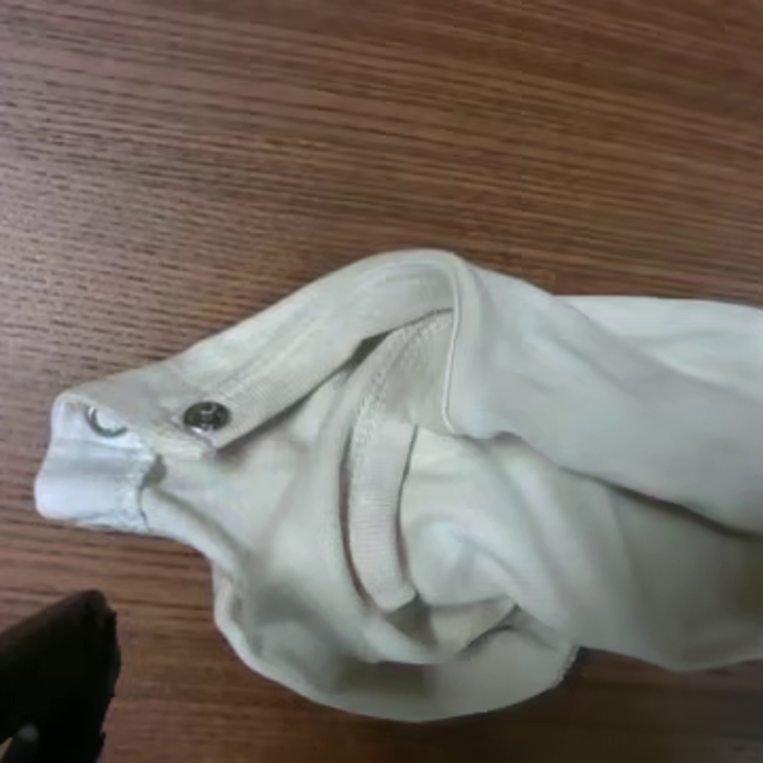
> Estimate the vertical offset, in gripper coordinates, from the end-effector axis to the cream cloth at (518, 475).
2.1 cm down
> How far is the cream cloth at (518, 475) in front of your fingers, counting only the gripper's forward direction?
6.9 cm
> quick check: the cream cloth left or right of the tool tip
Right
